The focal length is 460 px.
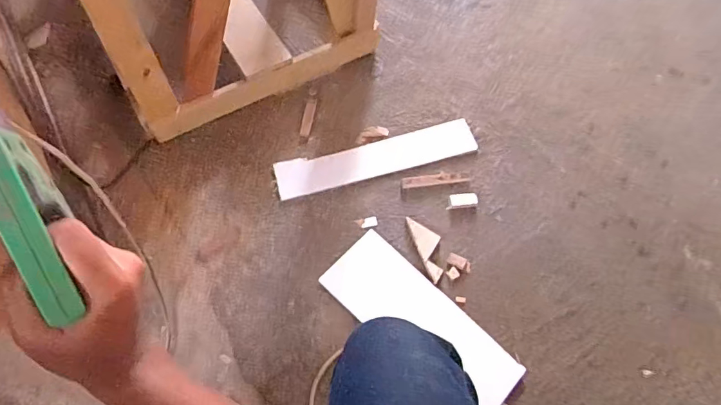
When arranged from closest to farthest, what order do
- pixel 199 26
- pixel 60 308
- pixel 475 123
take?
pixel 60 308, pixel 199 26, pixel 475 123

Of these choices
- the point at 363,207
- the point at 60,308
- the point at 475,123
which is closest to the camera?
the point at 60,308

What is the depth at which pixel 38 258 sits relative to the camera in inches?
10.20

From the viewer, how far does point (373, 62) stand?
3.896 feet

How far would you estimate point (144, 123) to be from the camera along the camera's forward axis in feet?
3.343

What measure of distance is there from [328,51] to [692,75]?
2.912 ft

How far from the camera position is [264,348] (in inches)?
34.56

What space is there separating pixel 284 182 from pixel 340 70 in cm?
34.5

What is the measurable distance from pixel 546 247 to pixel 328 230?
1.514 feet

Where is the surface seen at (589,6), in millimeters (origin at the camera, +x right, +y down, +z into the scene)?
(586, -506, 1236)

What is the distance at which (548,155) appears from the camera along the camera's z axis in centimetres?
107.9

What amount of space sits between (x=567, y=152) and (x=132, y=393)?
3.321ft

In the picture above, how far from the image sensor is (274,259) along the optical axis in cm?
95.1

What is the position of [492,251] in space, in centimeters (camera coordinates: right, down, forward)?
(27.9, 10.6, 99.8)

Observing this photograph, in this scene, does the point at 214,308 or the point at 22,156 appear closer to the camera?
the point at 22,156

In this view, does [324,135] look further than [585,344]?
Yes

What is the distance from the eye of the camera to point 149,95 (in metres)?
0.993

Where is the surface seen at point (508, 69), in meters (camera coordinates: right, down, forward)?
(0.373, -0.339, 1.204)

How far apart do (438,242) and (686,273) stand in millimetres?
511

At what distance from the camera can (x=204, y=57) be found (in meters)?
0.931

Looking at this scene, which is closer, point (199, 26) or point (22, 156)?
point (22, 156)

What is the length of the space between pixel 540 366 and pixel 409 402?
0.427 m

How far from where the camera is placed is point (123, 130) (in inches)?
40.80
